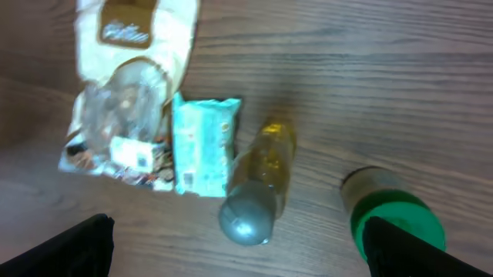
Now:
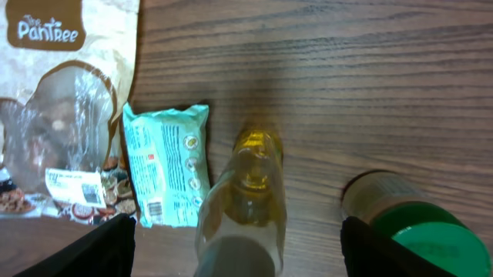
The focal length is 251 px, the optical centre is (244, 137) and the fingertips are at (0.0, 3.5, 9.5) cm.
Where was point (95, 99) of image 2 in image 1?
[154, 87]
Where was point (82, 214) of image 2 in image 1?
[132, 176]
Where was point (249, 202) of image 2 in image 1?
[264, 168]
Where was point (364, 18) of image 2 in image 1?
[373, 41]
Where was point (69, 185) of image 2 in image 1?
[128, 150]
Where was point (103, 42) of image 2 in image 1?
[165, 45]
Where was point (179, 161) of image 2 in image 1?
[213, 141]
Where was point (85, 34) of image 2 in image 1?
[153, 37]
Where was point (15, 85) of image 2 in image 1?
[97, 72]
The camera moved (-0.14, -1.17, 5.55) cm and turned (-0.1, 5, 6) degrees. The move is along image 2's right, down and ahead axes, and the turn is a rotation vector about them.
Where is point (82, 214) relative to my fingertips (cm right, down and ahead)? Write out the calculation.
In image 1: (132, 176)
Lens distortion: small
With the camera's turn undone = (132, 176) rotated by (0.1, -5, -6) degrees = (110, 190)
Disparity in x = 110 - 82 = 28 px
Pixels from centre = 110 - 244 = -134 px
Depth = (focal length * move right - pixels from centre * move ahead) / disparity = (251 * (-0.14) - (-134) * 5.55) / 28 = (-35.14 - (-743.7)) / 28 = 708.56 / 28 = 25.3 cm
Right of the camera ≈ -16.5 cm
Down from the camera ≈ 7.9 cm
From the fingertips = (right, down, depth) - fingertips = (-16.5, 7.9, 25.3) - (0.0, 3.5, 9.5) = (-16.5, 4.4, 15.8) cm
Between the fingers? no
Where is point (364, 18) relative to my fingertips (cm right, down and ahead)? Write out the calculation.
In image 1: (373, 41)
Lens distortion: small
With the camera's turn undone = (373, 41) rotated by (0.1, -5, -6) degrees = (336, 33)
Disparity in x = 336 - 364 = -28 px
Pixels from centre = 336 - 244 = 92 px
Depth = (focal length * move right - pixels from centre * move ahead) / disparity = (251 * (-0.14) - 92 * 5.55) / (-28) = (-35.14 - 510.6) / (-28) = -545.74 / (-28) = 19.5 cm
Right of the camera ≈ 9.5 cm
Down from the camera ≈ -9.3 cm
From the fingertips = (right, down, depth) - fingertips = (9.5, -9.3, 19.5) - (0.0, 3.5, 9.5) = (9.5, -12.8, 10.0) cm
Between the fingers? no
